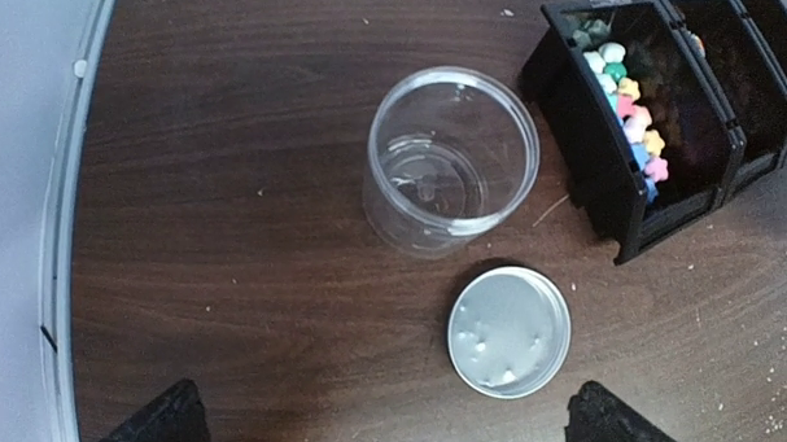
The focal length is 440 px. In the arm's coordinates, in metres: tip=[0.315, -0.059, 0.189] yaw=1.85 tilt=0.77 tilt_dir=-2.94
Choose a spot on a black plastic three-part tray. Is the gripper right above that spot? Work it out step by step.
Black plastic three-part tray: pixel (716, 105)
Spot straight below the gripper: (364, 362)
Error right in the picture ≈ 0.254 m
Error up in the picture ≈ 0.163 m
Picture right, in the arm's axes = (cos(yaw), sin(yaw)) = (cos(1.85), sin(1.85)) = (-0.276, 0.961)
Picture up, in the arm's axes = (-sin(yaw), cos(yaw)) = (-0.961, -0.276)
Move = error right × picture right + error up × picture up = 0.254 × (-0.276, 0.961) + 0.163 × (-0.961, -0.276) = (-0.227, 0.199) m
Target = tip + move = (0.315, -0.059) + (-0.227, 0.199) = (0.088, 0.140) m
Distance to move = √((-0.227)² + 0.199²) = 0.302 m
Lined up (within 0.02 m)? 0.302 ≥ 0.02, so no
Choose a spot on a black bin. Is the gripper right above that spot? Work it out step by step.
Black bin: pixel (693, 116)
Spot straight below the gripper: (364, 362)
Error right in the picture ≈ 0.252 m
Error up in the picture ≈ 0.168 m
Picture right, in the arm's axes = (cos(yaw), sin(yaw)) = (cos(1.85), sin(1.85)) = (-0.276, 0.961)
Picture up, in the arm's axes = (-sin(yaw), cos(yaw)) = (-0.961, -0.276)
Move = error right × picture right + error up × picture up = 0.252 × (-0.276, 0.961) + 0.168 × (-0.961, -0.276) = (-0.231, 0.196) m
Target = tip + move = (0.315, -0.059) + (-0.231, 0.196) = (0.084, 0.137) m
Distance to move = √((-0.231)² + 0.196²) = 0.303 m
Lined up (within 0.02 m)? 0.303 ≥ 0.02, so no
